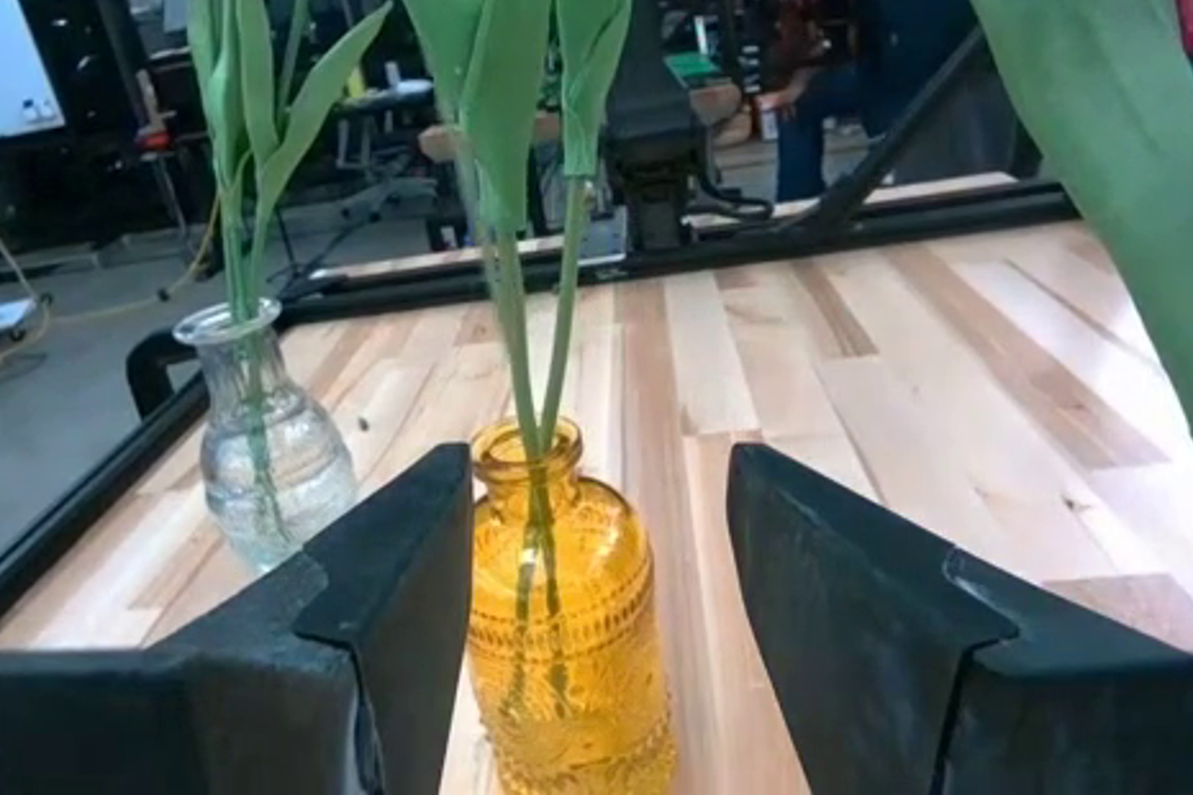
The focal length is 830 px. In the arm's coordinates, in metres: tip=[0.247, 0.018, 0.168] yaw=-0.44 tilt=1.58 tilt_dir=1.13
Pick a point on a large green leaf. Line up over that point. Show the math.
Large green leaf: pixel (1132, 103)
Where the gripper would land: below the image
Offset right in the image ≈ 0.066 m
Offset up in the image ≈ 0.000 m
Image right, in the arm's axes = (cos(yaw), sin(yaw)) = (cos(-0.44), sin(-0.44)) = (0.905, -0.426)
Image up, in the arm's axes = (-sin(yaw), cos(yaw)) = (0.426, 0.905)
Move = offset right × image right + offset up × image up = 0.066 × (0.905, -0.426) + 0.000 × (0.426, 0.905) = (0.060, -0.028) m
Target = tip + move = (0.247, 0.018) + (0.060, -0.028) = (0.307, -0.010) m
Distance to move = √(0.060² + (-0.028)²) = 0.066 m
Lined up already (within 0.02 m)? 0.066 ≥ 0.02, so no
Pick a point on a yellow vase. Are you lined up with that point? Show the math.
Yellow vase: pixel (555, 616)
Where the gripper would land: below the image
Offset right in the image ≈ -0.017 m
Offset up in the image ≈ 0.096 m
Image right, in the arm's axes = (cos(yaw), sin(yaw)) = (cos(-0.44), sin(-0.44)) = (0.905, -0.426)
Image up, in the arm's axes = (-sin(yaw), cos(yaw)) = (0.426, 0.905)
Move = offset right × image right + offset up × image up = -0.017 × (0.905, -0.426) + 0.096 × (0.426, 0.905) = (0.026, 0.094) m
Target = tip + move = (0.247, 0.018) + (0.026, 0.094) = (0.273, 0.112) m
Distance to move = √(0.026² + 0.094²) = 0.098 m
Lined up (within 0.02 m)? 0.098 ≥ 0.02, so no
